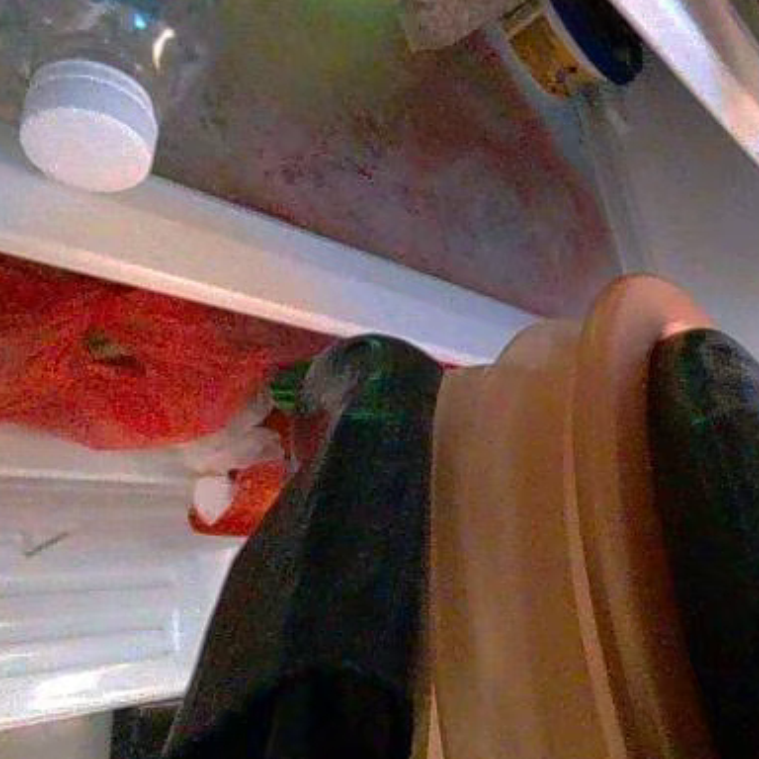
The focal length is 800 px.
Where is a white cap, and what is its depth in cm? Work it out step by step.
Pixel: (87, 119)
Edges: (77, 185), (102, 63)
Span in pixels = √((102 - 77)² + (185 - 63)²) = 125 px
Physical span ≈ 3.0 cm
Distance = focal length × physical span / span in pixels = 800 × 3.0 / 125 = 19.2 cm
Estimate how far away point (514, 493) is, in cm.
7.7
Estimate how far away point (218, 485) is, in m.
0.448
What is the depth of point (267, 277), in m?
0.255
